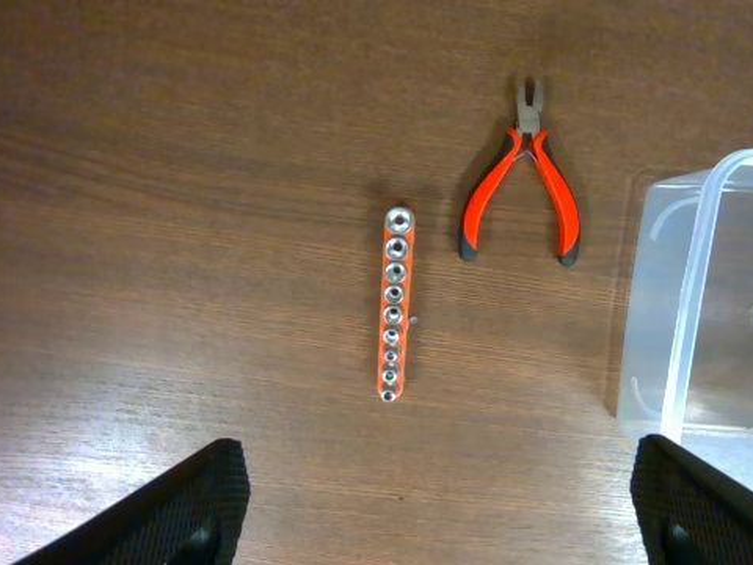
Relative to my fingers, the orange socket strip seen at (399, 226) is on my left.
Along the gripper's pointing direction, the orange socket strip lies ahead of the fingertips by 21 cm.
